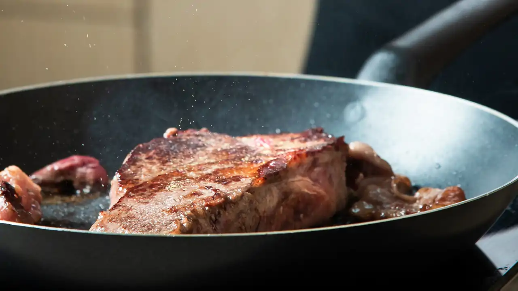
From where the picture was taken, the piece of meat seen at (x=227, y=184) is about 425 millimetres away.
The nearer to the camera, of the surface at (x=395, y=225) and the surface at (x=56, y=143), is the surface at (x=395, y=225).
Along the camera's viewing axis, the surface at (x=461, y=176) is 527 millimetres out.
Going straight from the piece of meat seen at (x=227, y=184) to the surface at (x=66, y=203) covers 123 millimetres.
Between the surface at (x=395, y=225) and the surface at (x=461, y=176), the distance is 178 millimetres.
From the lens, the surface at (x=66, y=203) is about 505 millimetres away.
